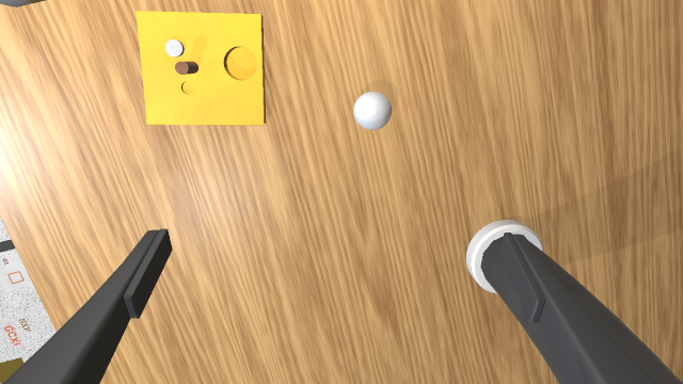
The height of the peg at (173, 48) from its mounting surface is 0.8 centimeters.
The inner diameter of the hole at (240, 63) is 3.2 centimeters.
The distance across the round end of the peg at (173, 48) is 1.6 centimeters.
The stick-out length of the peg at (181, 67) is 4.5 centimeters.
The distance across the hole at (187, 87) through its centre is 1.2 centimeters.
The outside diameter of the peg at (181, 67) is 1.1 centimeters.
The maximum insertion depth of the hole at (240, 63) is 2.2 centimeters.
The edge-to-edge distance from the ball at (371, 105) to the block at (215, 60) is 9.2 centimeters.
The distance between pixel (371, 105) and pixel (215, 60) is 15.9 centimeters.
